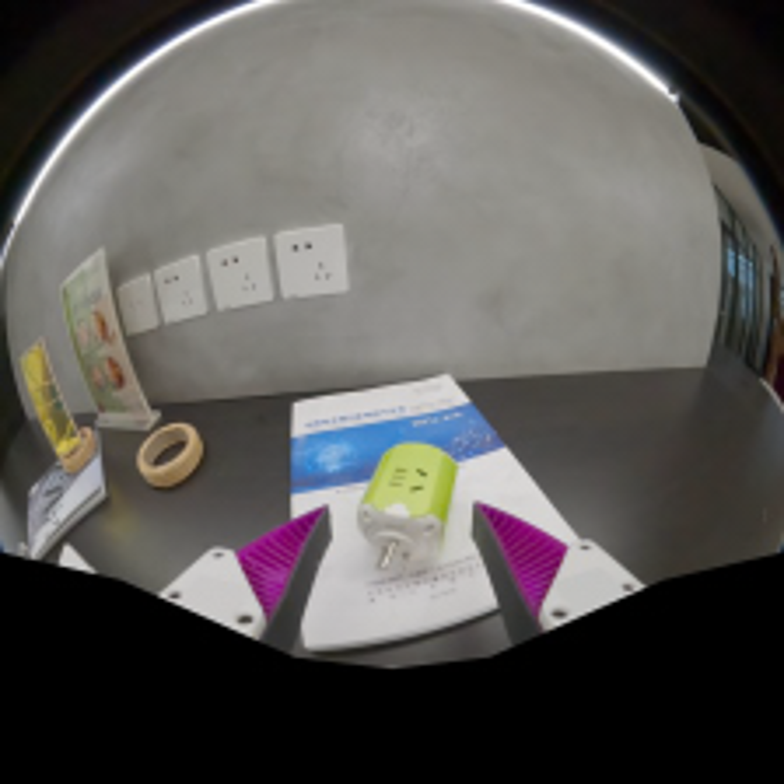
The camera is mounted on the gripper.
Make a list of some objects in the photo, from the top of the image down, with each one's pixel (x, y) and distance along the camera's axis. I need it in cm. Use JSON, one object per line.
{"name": "white wall socket", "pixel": [309, 260], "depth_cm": 34.4}
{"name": "white wall socket", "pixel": [239, 274], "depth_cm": 34.4}
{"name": "white wall socket", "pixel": [180, 285], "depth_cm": 33.8}
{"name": "blue and white book", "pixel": [337, 439], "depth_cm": 32.5}
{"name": "beige tape roll", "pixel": [183, 467], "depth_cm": 28.9}
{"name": "green power adapter", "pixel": [404, 509], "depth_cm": 17.8}

